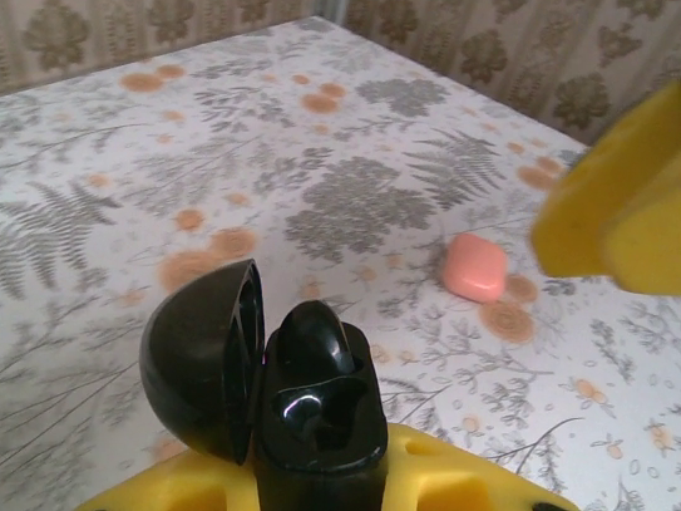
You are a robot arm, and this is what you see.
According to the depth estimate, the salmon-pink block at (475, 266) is 35.2 centimeters from the camera.
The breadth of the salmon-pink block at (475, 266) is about 4.4 centimeters.
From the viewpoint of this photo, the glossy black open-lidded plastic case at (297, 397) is 7.8 centimeters away.
